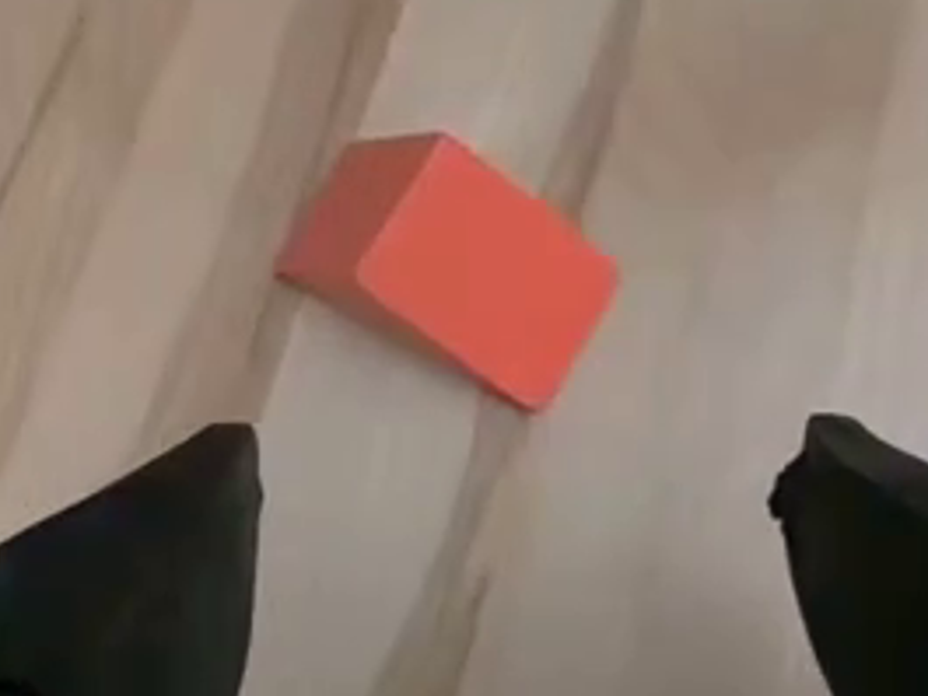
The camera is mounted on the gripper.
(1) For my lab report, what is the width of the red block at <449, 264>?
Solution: 3.1 cm.
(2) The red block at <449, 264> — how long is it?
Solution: 5.5 cm.
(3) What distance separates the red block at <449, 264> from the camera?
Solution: 18.3 cm.
